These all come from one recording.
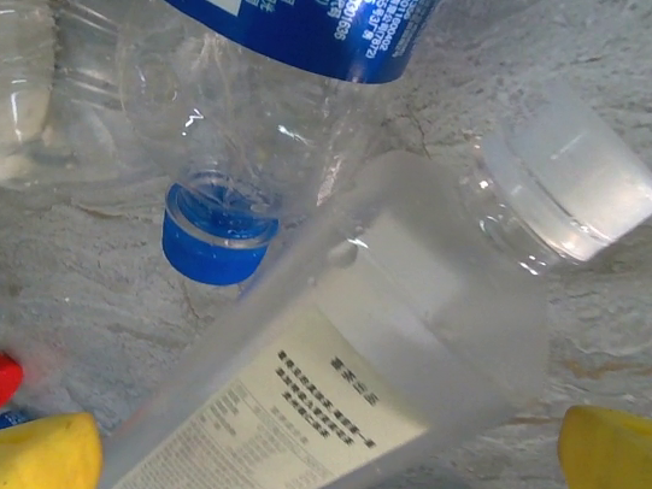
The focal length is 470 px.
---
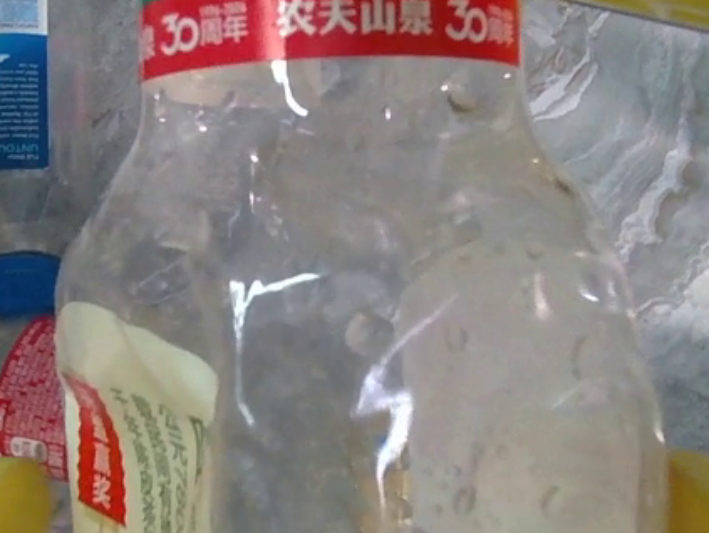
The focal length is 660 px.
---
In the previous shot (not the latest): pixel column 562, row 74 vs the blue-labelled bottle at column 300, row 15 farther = Pixel column 562, row 74.
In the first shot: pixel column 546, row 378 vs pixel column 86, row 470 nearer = Pixel column 86, row 470.
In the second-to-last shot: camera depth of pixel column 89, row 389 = 9.7in.
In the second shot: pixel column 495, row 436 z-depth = 2.9in.
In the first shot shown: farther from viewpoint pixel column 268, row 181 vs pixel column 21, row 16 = Pixel column 21, row 16.
